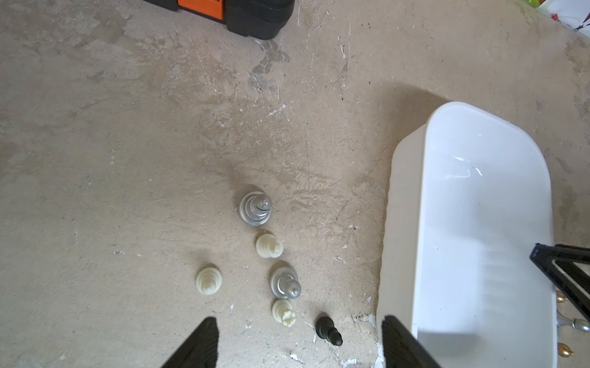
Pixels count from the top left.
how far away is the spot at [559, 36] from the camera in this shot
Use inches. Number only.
16.9
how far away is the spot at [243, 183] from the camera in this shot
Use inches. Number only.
8.9
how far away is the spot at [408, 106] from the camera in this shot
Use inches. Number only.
11.7
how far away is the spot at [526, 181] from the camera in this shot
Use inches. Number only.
10.1
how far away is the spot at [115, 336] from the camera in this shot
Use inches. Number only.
7.1
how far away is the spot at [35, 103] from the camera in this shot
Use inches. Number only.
7.6
